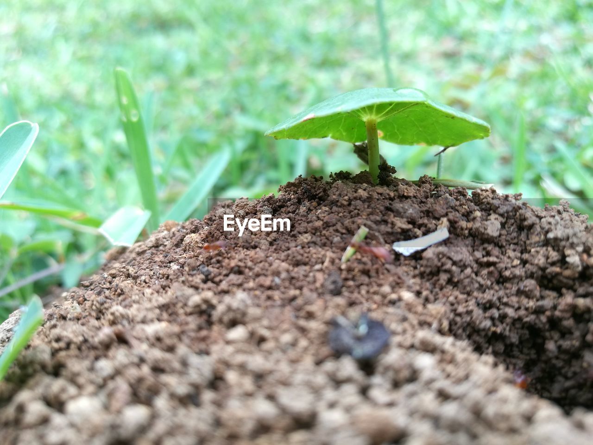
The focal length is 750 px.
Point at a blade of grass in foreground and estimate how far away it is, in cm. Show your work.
Location: (137, 143)
Edge pixels: (121, 68), (155, 228)
Size in pixels = sqrt((155 - 121)**2 + (228 - 68)**2) = 164 px
Actual size ~ 3.6 cm
Distance = focal length * actual size / size in pixels = 750 * 3.6 / 164 = 16.5 cm
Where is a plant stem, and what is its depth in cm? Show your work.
Location: (373, 149)
Edge pixels: (370, 118), (375, 183)
Size in pixels = sqrt((375 - 370)**2 + (183 - 118)**2) = 65 px
Actual size ~ 1.1 cm
Distance = focal length * actual size / size in pixels = 750 * 1.1 / 65 = 12.7 cm
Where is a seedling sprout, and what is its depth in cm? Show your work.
Location: (383, 122)
Edge pixels: (269, 130), (488, 125)
Size in pixels = sqrt((488 - 269)**2 + (130 - 125)**2) = 219 px
Actual size ~ 3.6 cm
Distance = focal length * actual size / size in pixels = 750 * 3.6 / 219 = 12.3 cm
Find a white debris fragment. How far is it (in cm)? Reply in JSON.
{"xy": [420, 242], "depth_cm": 11.3}
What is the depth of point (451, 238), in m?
0.116
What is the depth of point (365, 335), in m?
0.095
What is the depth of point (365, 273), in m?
0.107
